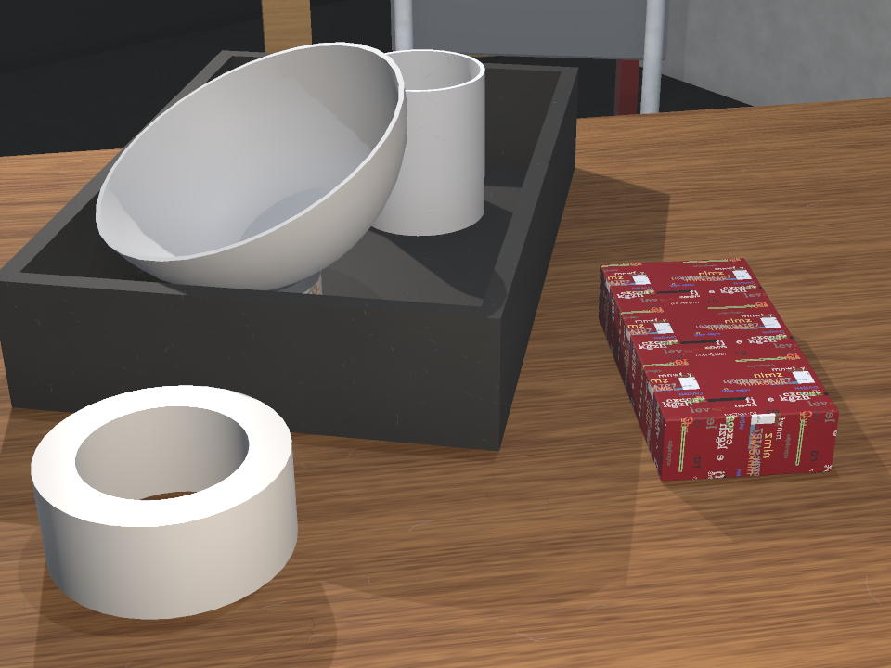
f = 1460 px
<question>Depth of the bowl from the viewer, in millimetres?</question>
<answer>867 millimeters.</answer>
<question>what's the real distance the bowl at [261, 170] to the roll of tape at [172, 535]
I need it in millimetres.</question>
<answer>321 millimeters.</answer>
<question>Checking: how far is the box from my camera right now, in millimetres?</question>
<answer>729 millimeters.</answer>
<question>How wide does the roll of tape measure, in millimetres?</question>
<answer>109 millimeters.</answer>
